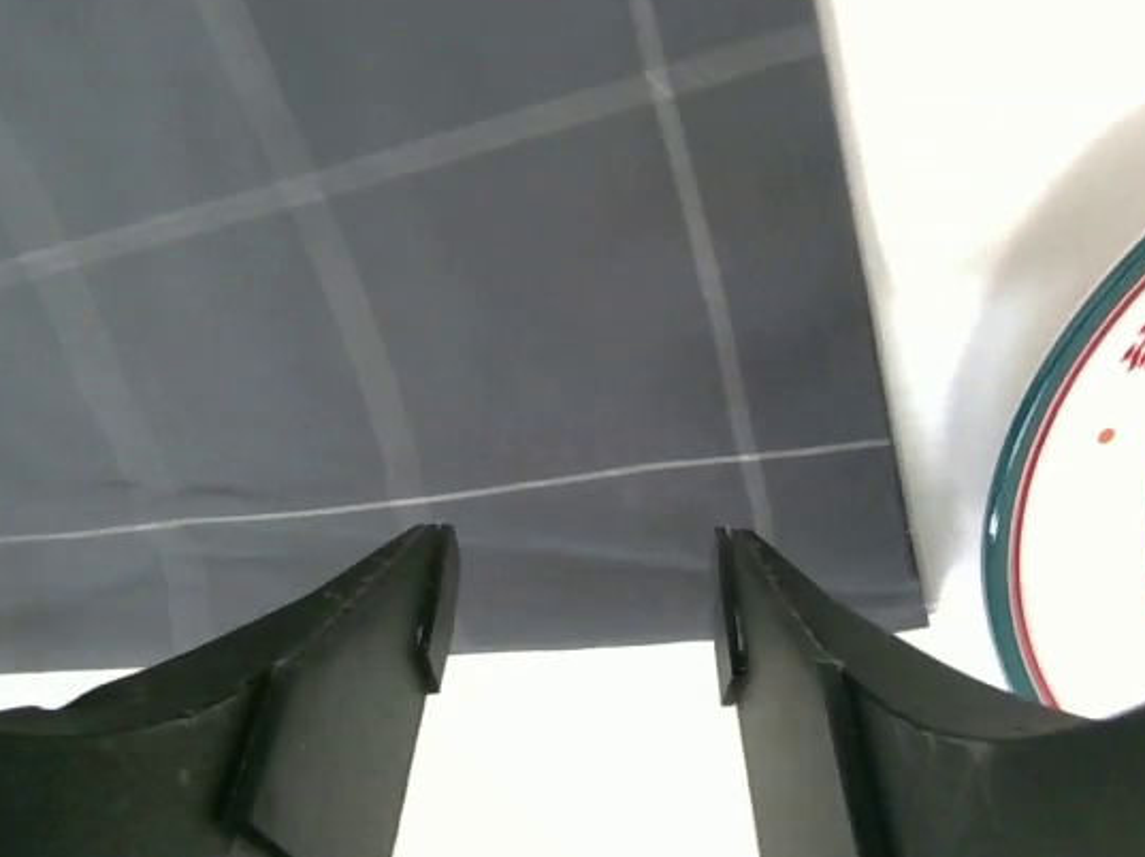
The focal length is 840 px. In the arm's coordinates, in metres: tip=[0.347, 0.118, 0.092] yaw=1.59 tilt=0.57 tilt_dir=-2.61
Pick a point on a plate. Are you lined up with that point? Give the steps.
Plate: pixel (1133, 504)
Spot straight below the gripper: (678, 414)
Gap right in the picture ≈ 0.106 m
Gap up in the picture ≈ -0.010 m
Picture right, in the arm's axes = (cos(yaw), sin(yaw)) = (cos(1.59), sin(1.59)) = (-0.019, 1.000)
Picture up, in the arm's axes = (-sin(yaw), cos(yaw)) = (-1.000, -0.019)
Move = gap right × picture right + gap up × picture up = 0.106 × (-0.019, 1.000) + (-0.010) × (-1.000, -0.019) = (0.008, 0.106) m
Target = tip + move = (0.347, 0.118) + (0.008, 0.106) = (0.355, 0.224) m
Distance to move = √(0.008² + 0.106²) = 0.106 m
Lined up (within 0.02 m)? 0.106 ≥ 0.02, so no
